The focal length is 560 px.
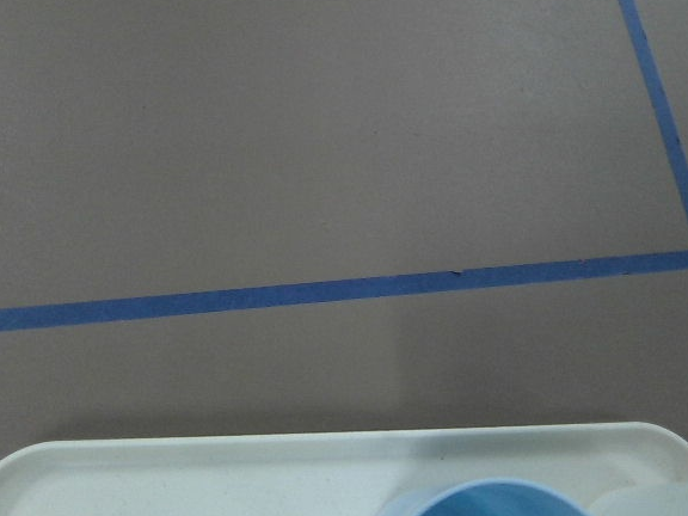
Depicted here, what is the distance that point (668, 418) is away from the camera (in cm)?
25.6

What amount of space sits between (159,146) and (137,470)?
0.149m

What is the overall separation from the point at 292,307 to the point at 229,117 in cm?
10.3

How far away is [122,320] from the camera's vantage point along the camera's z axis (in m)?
0.245

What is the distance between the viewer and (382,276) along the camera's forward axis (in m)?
0.263

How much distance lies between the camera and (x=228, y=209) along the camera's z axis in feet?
0.871

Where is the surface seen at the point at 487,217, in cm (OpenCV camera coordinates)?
(7.2, -2.0, 27.8)

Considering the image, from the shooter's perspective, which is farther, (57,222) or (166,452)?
(57,222)

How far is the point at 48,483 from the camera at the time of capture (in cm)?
22.0

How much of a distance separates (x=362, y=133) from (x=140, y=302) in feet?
0.447

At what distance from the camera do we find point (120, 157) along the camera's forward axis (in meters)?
0.268

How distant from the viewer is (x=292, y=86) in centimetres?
29.0

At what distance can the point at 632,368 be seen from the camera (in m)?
0.262

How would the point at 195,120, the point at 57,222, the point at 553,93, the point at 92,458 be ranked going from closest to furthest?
the point at 92,458, the point at 57,222, the point at 195,120, the point at 553,93

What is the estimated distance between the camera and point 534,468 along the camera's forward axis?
0.792ft

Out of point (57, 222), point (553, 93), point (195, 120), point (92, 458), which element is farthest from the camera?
point (553, 93)

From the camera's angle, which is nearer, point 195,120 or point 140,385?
point 140,385

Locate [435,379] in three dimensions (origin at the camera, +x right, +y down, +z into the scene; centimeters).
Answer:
(4.1, 5.5, 25.1)

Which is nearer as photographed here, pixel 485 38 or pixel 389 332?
pixel 389 332

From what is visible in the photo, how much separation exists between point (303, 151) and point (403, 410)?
0.134m

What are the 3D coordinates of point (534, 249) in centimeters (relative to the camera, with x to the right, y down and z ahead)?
(9.4, -0.4, 27.5)

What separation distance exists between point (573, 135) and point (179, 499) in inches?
10.27

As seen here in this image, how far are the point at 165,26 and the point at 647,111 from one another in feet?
0.872
